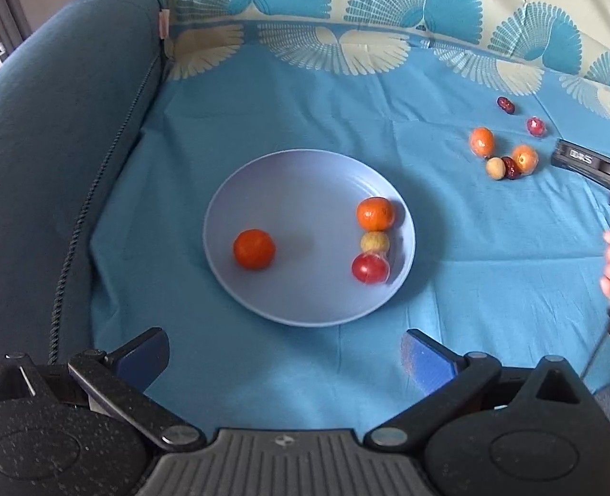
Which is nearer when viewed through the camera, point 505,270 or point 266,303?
point 266,303

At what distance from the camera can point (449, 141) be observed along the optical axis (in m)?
0.432

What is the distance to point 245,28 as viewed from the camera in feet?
1.738

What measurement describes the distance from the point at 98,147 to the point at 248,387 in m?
0.293

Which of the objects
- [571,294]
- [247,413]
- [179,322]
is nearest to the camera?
[247,413]

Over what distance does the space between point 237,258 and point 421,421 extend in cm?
26.0

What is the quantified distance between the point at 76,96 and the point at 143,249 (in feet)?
0.614

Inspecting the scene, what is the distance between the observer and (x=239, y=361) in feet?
0.913

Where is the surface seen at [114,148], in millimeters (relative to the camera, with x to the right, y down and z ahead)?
(-222, -117, 364)

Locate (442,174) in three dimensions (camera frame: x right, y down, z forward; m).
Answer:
(0.166, -0.088, 0.402)

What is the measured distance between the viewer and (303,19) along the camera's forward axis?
524 mm

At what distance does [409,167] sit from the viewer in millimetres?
406

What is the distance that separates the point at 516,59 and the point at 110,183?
75.6 cm

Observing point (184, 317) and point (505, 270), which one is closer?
point (184, 317)

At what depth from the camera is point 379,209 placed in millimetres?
332

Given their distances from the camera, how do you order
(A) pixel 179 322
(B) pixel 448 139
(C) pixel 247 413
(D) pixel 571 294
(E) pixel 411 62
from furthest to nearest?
(E) pixel 411 62 → (B) pixel 448 139 → (D) pixel 571 294 → (A) pixel 179 322 → (C) pixel 247 413

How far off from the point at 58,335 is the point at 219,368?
0.138 metres

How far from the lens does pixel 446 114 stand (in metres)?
0.461

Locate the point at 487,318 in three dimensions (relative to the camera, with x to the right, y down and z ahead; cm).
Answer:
(17.6, 6.7, 30.6)

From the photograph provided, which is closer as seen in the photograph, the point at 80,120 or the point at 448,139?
the point at 80,120

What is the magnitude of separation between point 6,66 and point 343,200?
0.430 metres

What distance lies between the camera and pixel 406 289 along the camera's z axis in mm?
320

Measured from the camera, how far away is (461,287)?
32.3 cm
